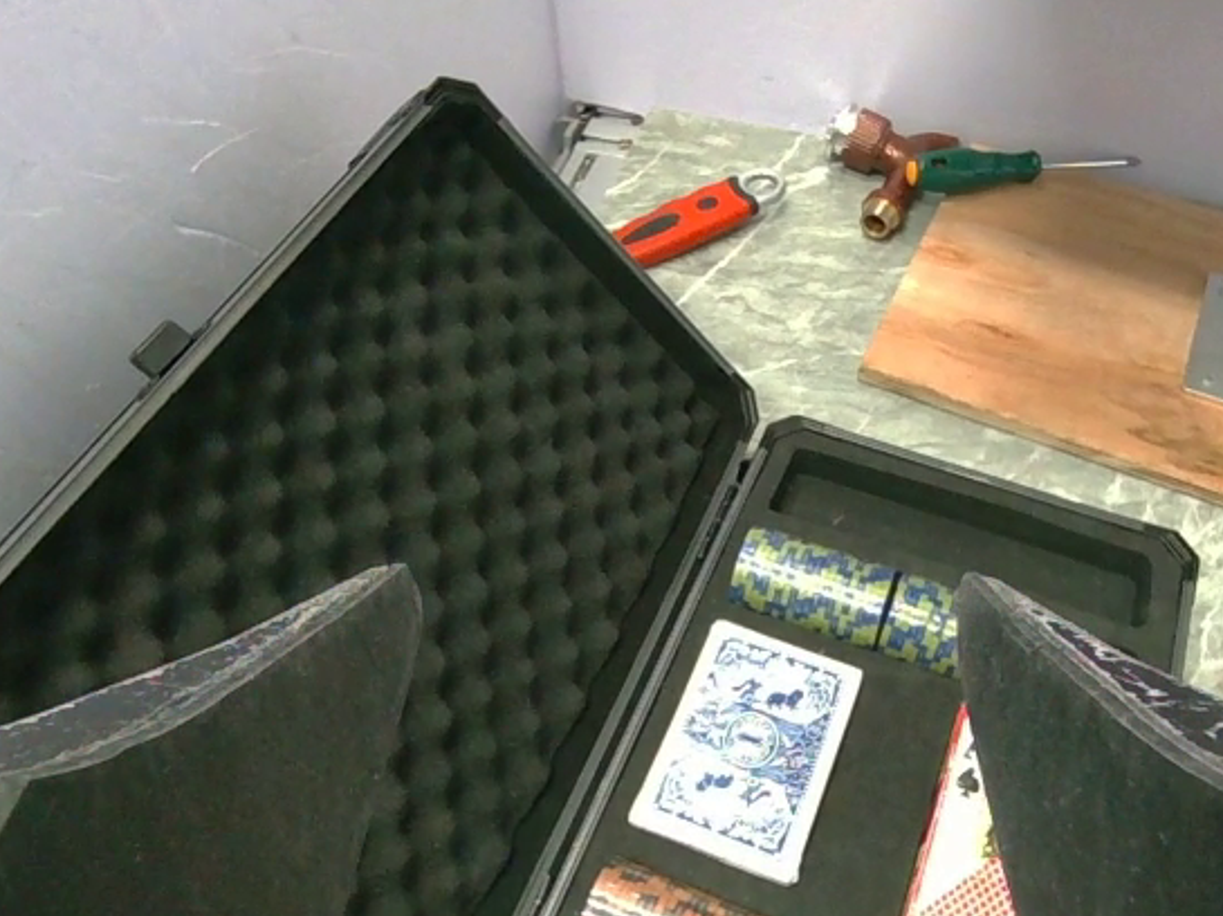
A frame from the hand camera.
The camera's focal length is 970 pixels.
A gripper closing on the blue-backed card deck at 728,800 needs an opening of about seven centimetres.
